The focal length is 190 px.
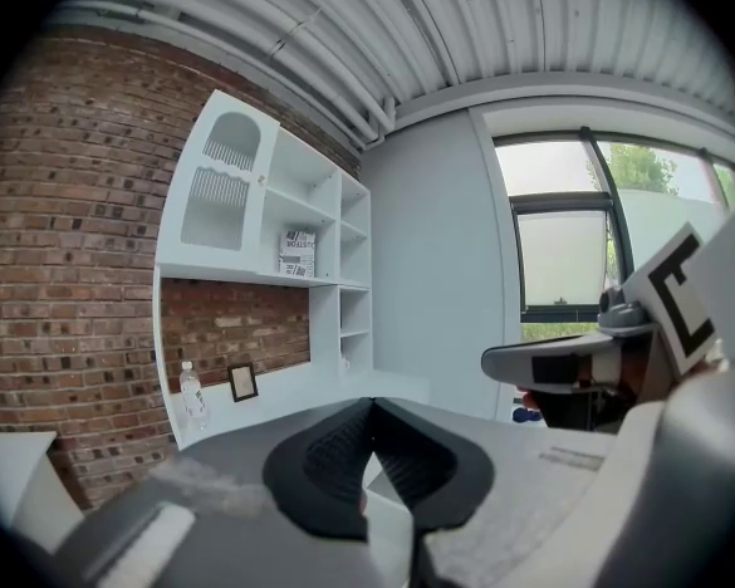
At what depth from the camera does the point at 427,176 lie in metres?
1.234

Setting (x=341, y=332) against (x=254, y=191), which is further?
(x=341, y=332)

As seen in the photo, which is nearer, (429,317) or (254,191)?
(254,191)

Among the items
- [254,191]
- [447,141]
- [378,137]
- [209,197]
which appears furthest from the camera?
[378,137]

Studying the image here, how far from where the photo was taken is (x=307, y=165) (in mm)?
855

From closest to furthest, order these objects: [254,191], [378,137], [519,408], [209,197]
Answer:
[209,197] < [254,191] < [519,408] < [378,137]

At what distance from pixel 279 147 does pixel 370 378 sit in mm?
1241

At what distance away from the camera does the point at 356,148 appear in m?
1.534

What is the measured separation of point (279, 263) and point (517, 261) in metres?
1.296

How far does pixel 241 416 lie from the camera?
0.534m

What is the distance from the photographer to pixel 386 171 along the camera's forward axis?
1430 millimetres

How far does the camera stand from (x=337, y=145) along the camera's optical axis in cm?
135.9

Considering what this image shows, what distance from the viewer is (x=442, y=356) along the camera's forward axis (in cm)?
114.0

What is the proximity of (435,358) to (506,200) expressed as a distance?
111.1 centimetres

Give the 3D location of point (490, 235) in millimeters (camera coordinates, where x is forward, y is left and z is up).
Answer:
(1016, -749, 360)

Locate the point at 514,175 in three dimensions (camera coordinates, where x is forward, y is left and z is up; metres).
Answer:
(1.154, -1.175, 0.959)

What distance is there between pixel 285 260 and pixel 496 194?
4.287ft

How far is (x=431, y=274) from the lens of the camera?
1.202 metres

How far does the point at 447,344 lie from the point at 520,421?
2.346 ft

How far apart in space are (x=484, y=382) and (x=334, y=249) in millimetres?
1166

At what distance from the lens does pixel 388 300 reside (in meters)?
1.353

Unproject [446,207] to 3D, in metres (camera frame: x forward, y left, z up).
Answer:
(1.161, -0.531, 0.580)

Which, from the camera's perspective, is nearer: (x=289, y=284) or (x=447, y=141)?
(x=289, y=284)
